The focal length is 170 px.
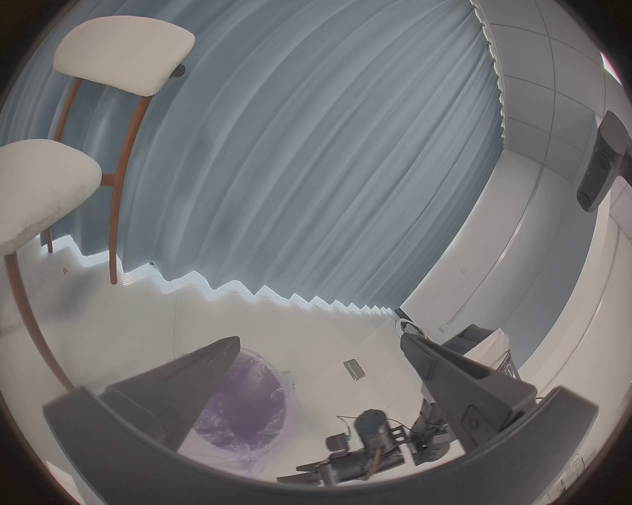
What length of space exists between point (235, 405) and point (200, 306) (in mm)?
431

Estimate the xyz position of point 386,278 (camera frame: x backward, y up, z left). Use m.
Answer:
(-1.450, -0.231, -0.625)

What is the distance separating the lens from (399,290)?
1701 millimetres

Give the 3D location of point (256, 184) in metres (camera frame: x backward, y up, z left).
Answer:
(-0.600, 0.252, 0.221)

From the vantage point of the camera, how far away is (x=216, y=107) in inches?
15.55

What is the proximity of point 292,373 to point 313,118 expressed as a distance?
994 mm

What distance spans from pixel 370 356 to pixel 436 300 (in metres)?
1.285

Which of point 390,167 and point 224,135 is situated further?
point 390,167

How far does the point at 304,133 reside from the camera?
22.21 inches

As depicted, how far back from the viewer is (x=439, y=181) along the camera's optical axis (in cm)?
110.9

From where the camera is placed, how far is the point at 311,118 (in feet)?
1.787

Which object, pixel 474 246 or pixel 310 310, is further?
pixel 474 246

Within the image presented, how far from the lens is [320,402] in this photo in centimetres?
54.5

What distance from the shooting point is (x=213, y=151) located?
42.9cm

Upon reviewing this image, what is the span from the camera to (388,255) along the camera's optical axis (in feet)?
4.212

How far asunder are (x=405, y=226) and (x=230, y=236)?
1148 millimetres

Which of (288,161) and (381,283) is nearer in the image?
(288,161)

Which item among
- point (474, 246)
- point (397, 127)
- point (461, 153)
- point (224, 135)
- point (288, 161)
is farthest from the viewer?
point (474, 246)

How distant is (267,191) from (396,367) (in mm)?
1344

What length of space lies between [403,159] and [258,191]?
0.829 metres

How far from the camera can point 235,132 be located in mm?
463

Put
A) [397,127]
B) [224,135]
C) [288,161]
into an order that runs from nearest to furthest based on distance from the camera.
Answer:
[224,135] < [288,161] < [397,127]

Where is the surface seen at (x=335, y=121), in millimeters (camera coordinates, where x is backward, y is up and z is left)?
(-597, 533, -80)
